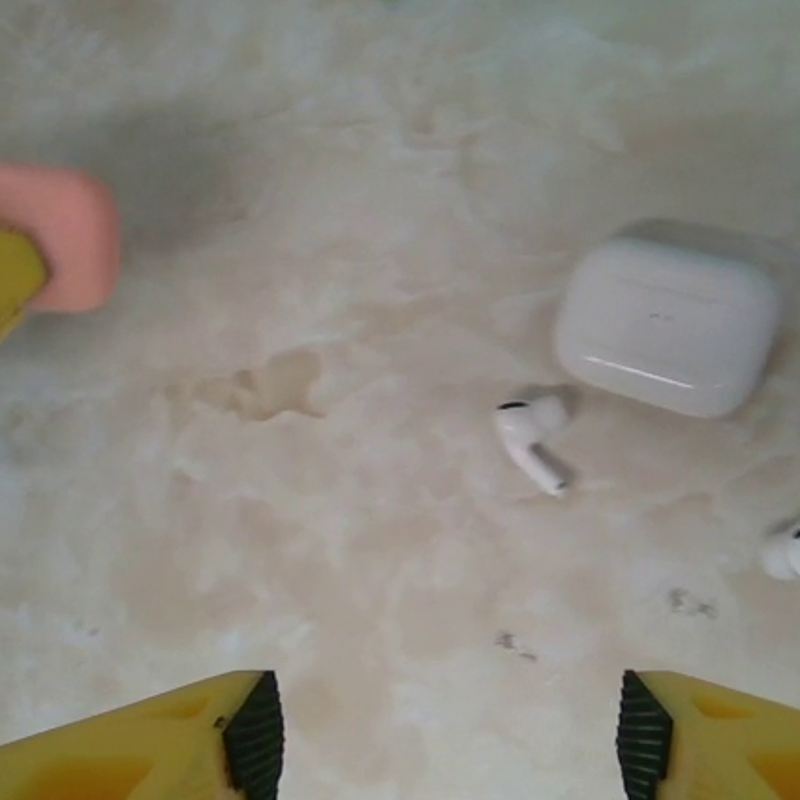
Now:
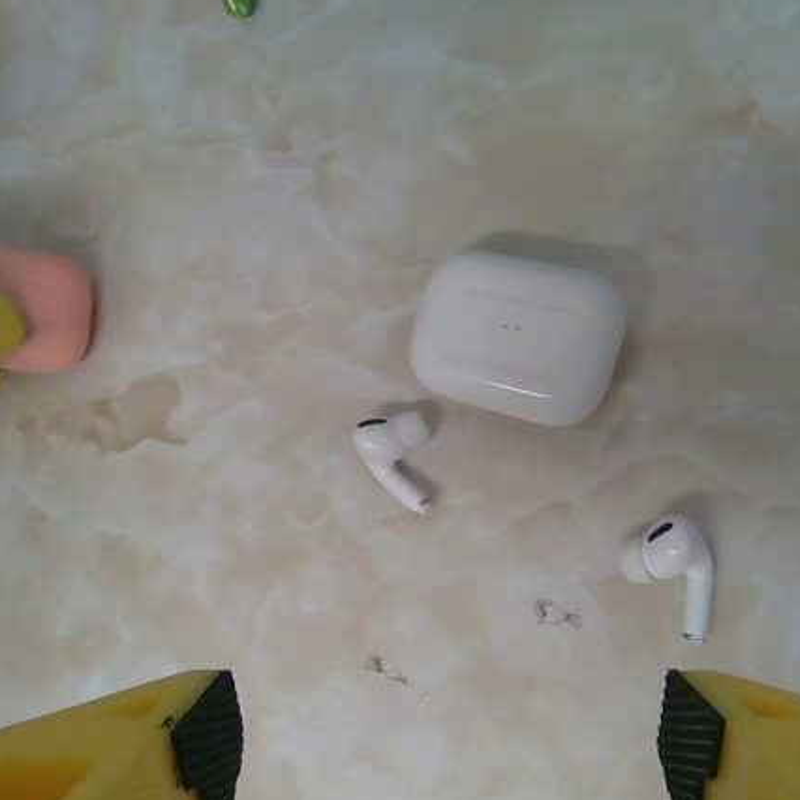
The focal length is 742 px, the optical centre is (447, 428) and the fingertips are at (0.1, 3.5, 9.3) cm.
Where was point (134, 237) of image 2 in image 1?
[276, 216]
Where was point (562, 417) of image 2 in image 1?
[707, 409]
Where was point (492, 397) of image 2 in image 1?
[636, 385]
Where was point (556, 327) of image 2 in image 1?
[706, 318]
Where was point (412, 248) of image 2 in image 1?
[557, 234]
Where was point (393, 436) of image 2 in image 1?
[531, 420]
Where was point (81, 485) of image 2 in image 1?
[222, 451]
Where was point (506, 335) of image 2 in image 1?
[653, 324]
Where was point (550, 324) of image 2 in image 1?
[700, 314]
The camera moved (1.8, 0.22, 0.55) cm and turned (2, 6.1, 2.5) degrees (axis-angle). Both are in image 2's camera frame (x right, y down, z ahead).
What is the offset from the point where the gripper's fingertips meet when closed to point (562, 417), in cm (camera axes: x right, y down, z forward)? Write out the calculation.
Same point in image 1: (707, 409)
Lens distortion: small
Corrected for the turn = (707, 409) rotated by (-2, -6.1, -2.5) degrees = (621, 426)
Parallax in x = 621 - 562 = 59 px
Pixels from centre = 621 - 447 = 174 px
Depth = (focal length * move right - pixels from centre * move ahead) / parallax = (742 * 1.8 - 174 * 0.55) / 59 = (1335.6 - 95.7) / 59 = 1239.9 / 59 = 21.0 cm
Right of the camera = (x - centre x) * depth / focal length = (562 - 447) * 21.0 / 742 = 3.3 cm
Down from the camera = (y - centre y) * depth / focal length = (417 - 428) * 21.0 / 742 = -0.3 cm
Offset = (right, down, depth) - fingertips = (3.3, -0.3, 21.0) - (0.1, 3.5, 9.3) = (3.2, -3.8, 11.7) cm
Between the fingers? no
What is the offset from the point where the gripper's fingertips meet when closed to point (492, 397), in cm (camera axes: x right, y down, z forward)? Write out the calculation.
Same point in image 1: (636, 385)
Lens distortion: small
Corrected for the turn = (636, 385) rotated by (-2, -6.1, -2.5) degrees = (552, 405)
Parallax in x = 552 - 492 = 60 px
Pixels from centre = 552 - 447 = 105 px
Depth = (focal length * move right - pixels from centre * move ahead) / parallax = (742 * 1.8 - 105 * 0.55) / 60 = (1335.6 - 57.75) / 60 = 1277.85 / 60 = 21.3 cm
Right of the camera = (x - centre x) * depth / focal length = (492 - 447) * 21.3 / 742 = 1.3 cm
Down from the camera = (y - centre y) * depth / focal length = (397 - 428) * 21.3 / 742 = -0.9 cm
Offset = (right, down, depth) - fingertips = (1.3, -0.9, 21.3) - (0.1, 3.5, 9.3) = (1.2, -4.4, 12.0) cm
Between the fingers? no
